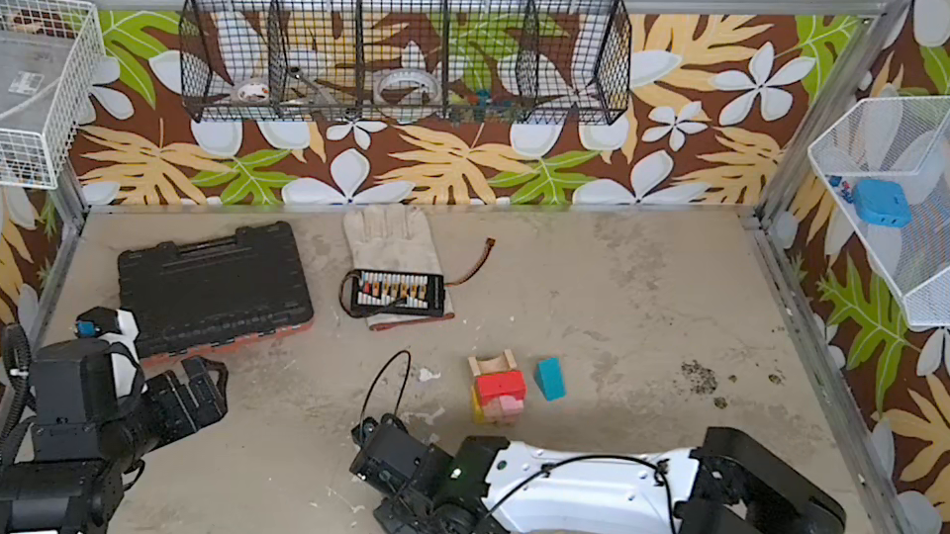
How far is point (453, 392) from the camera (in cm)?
101.3
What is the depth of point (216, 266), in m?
1.093
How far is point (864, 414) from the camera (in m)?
1.032
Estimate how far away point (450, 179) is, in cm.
122.4
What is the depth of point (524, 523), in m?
0.607
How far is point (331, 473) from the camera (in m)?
0.935
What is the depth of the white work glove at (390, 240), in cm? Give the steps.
Endpoints: (349, 240), (432, 240)
Physical size: about 13.4 cm
Size in pixels = 432 - 349 = 83 px
Focal length: about 730 px
Depth = focal length * physical size / size in pixels = 730 * 13.4 / 83 = 117.9 cm
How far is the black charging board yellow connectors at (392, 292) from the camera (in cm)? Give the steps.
Endpoints: (339, 292), (444, 292)
Physical size: about 15.7 cm
Size in pixels = 444 - 339 = 105 px
Depth = focal length * physical size / size in pixels = 730 * 15.7 / 105 = 109.2 cm
